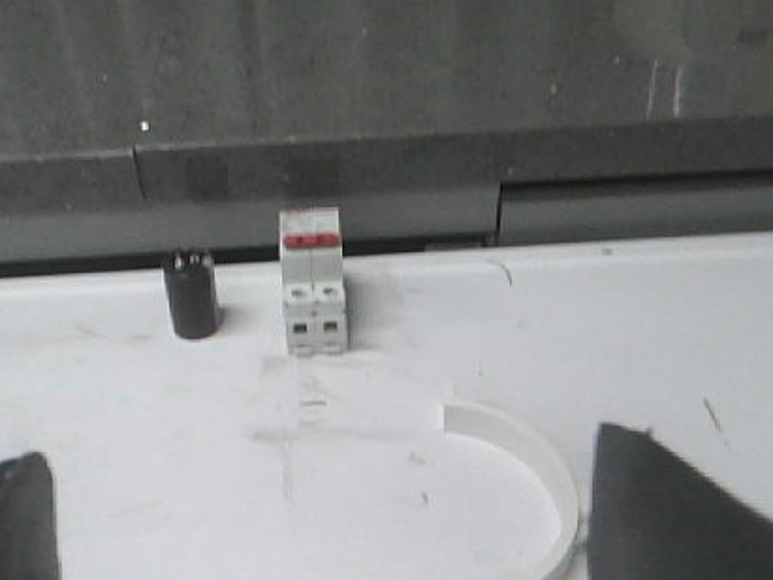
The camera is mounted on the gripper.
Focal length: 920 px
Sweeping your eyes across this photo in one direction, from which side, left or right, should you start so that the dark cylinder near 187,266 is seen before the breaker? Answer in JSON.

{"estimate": "left"}

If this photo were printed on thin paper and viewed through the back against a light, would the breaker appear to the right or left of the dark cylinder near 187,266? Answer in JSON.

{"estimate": "left"}

